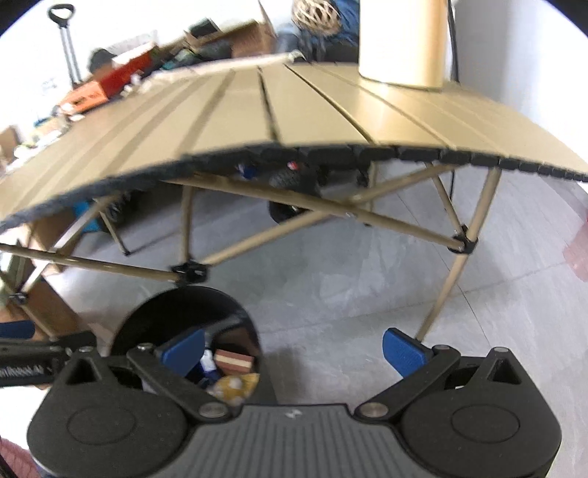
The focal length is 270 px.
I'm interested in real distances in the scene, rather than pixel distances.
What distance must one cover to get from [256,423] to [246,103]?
0.274m

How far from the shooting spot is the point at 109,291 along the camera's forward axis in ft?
2.344

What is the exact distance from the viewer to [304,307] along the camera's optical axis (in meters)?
0.662

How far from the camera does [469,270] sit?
2.350 ft

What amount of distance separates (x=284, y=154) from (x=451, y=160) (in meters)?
0.116

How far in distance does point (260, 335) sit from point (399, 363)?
532 mm

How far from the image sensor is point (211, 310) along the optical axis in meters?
0.406

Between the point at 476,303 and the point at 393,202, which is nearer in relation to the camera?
the point at 476,303

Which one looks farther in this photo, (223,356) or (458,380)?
(223,356)

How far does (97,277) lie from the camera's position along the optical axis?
75.6 cm

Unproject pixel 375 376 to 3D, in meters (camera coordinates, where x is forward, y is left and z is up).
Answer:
(0.531, -0.168, -0.238)

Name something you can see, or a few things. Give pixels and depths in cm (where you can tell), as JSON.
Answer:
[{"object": "brown-and-pink striped block", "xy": [235, 359], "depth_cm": 46.8}, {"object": "tan cylinder", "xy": [404, 40]}, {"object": "round black trash bin", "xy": [176, 313], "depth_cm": 39.3}, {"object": "tan folding table", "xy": [257, 110], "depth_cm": 21.2}]

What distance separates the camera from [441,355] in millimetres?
81

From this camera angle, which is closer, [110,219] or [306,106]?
[306,106]

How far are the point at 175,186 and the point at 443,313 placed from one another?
1150 mm

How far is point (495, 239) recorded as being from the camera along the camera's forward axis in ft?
2.638

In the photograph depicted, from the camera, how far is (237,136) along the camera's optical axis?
0.163 m

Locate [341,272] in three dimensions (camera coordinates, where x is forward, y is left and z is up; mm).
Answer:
(735, -122, -21)
